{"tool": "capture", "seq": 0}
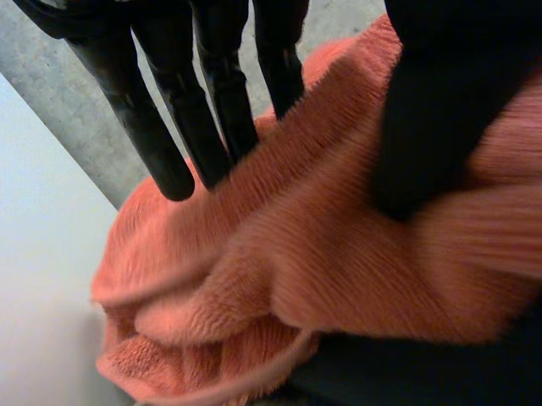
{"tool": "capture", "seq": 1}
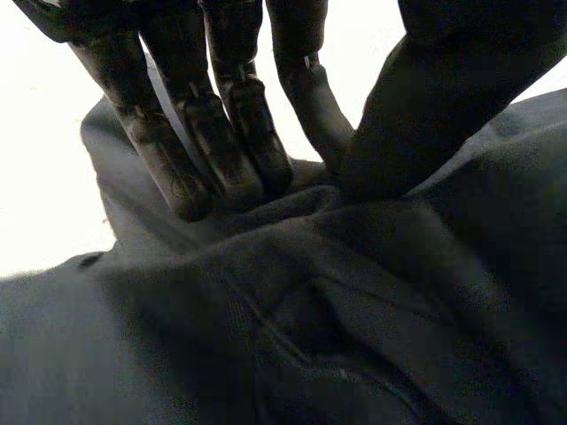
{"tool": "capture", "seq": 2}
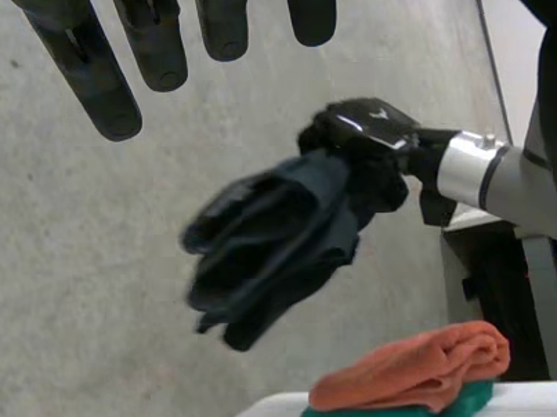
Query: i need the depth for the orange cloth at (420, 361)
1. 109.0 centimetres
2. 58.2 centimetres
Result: 2
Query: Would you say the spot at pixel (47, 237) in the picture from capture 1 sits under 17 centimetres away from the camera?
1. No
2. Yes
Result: 1
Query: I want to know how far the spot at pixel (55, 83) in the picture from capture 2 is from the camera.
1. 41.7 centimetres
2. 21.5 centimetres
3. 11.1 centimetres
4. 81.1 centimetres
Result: 4
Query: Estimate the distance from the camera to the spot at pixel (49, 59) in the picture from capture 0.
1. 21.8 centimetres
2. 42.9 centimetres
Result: 2
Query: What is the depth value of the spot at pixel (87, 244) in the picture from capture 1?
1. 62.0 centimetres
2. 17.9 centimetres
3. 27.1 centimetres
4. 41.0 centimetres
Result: 4
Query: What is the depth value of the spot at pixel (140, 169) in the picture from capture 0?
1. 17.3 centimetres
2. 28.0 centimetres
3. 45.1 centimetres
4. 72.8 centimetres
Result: 3
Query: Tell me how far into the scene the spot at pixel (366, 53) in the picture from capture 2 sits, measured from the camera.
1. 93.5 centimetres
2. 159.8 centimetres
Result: 2
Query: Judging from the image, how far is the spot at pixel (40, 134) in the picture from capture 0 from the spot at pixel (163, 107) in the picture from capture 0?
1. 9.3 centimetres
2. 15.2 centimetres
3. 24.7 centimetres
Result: 2
